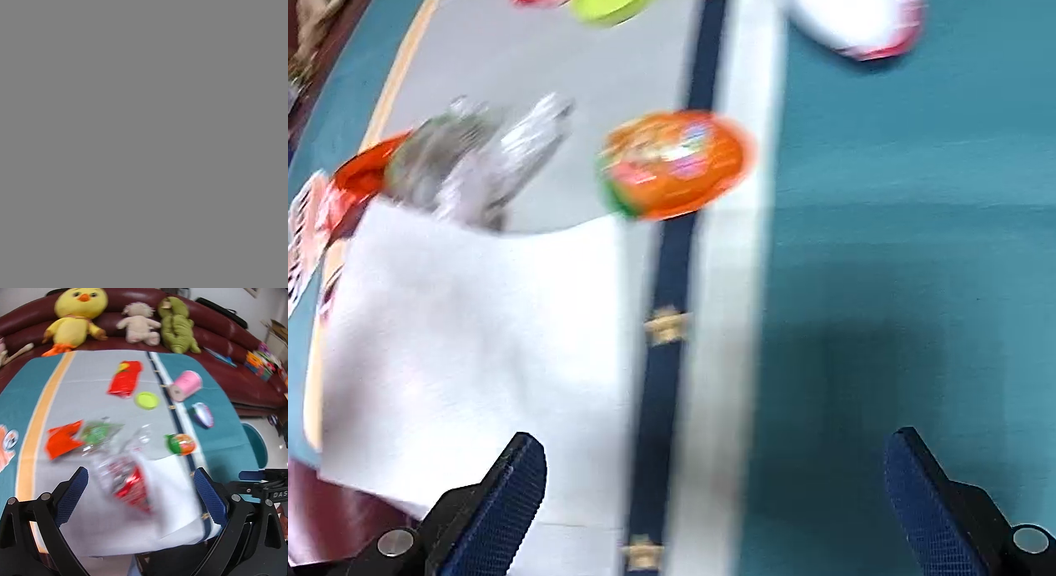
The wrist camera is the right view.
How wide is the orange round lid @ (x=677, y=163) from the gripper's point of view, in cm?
About 6 cm across.
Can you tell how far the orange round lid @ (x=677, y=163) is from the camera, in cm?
Approximately 19 cm.
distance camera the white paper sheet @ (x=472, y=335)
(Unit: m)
Estimated at 0.20 m.
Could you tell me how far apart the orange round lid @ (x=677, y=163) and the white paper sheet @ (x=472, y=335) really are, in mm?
roughly 112 mm
